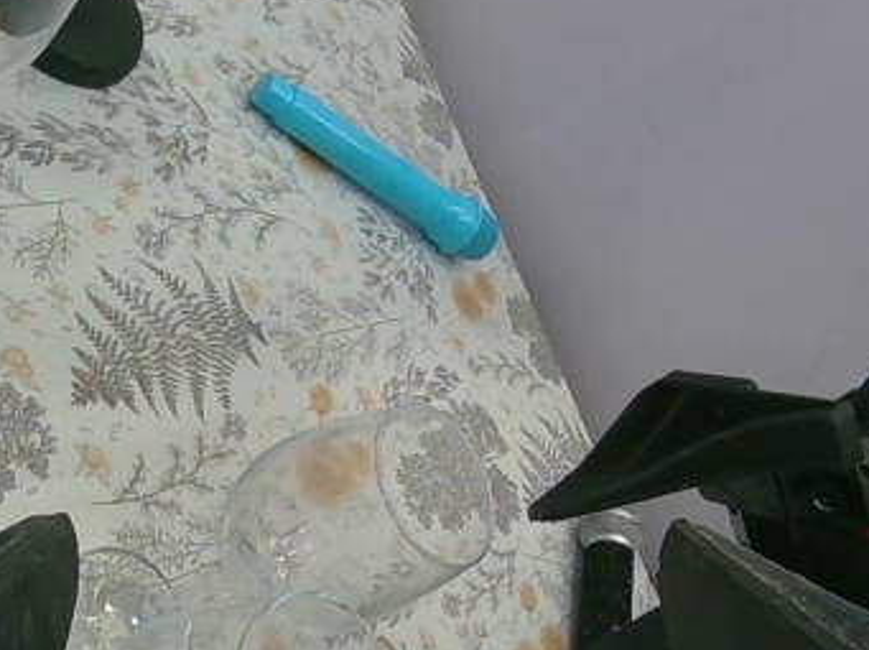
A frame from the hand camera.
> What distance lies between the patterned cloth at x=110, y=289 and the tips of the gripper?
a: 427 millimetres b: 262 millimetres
a
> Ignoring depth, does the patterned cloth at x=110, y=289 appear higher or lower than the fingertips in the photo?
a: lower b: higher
b
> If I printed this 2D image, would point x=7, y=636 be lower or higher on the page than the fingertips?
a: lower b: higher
a
